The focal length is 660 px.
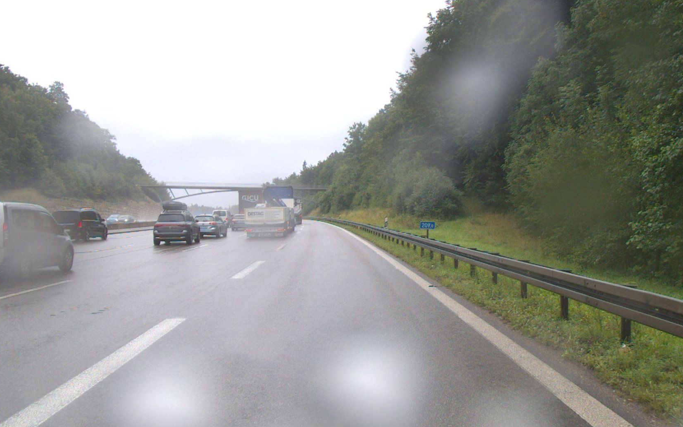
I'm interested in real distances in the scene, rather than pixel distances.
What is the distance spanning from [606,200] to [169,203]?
21.5 meters

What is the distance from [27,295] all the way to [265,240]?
29368 mm

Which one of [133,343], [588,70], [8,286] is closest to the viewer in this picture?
[133,343]

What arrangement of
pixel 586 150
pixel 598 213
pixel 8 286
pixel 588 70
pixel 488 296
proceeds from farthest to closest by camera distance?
1. pixel 588 70
2. pixel 598 213
3. pixel 586 150
4. pixel 8 286
5. pixel 488 296

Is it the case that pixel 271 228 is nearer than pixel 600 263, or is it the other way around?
pixel 600 263

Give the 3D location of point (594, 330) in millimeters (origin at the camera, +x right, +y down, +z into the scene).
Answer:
(2959, 1306, 7705)

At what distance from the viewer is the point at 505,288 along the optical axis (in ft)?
40.7

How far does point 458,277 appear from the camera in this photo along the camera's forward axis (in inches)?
583

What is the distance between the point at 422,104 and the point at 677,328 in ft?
217

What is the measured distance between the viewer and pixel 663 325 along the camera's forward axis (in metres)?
5.87

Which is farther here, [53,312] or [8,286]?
[8,286]

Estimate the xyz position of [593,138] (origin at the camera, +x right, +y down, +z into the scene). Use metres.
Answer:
(9.04, -2.55, 23.58)

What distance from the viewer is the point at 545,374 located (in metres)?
6.39

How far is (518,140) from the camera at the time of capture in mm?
45478

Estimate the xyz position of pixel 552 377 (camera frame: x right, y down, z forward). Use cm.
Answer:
(200, 148, 626)

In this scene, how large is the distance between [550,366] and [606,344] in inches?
35.6

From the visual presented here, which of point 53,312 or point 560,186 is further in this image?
point 560,186

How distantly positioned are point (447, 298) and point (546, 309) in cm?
242

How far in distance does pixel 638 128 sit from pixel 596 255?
13.9ft

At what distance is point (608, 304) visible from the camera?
7009mm

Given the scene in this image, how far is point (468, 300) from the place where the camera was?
453 inches

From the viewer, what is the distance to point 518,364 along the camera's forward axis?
22.2 ft

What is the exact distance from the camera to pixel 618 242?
782 inches
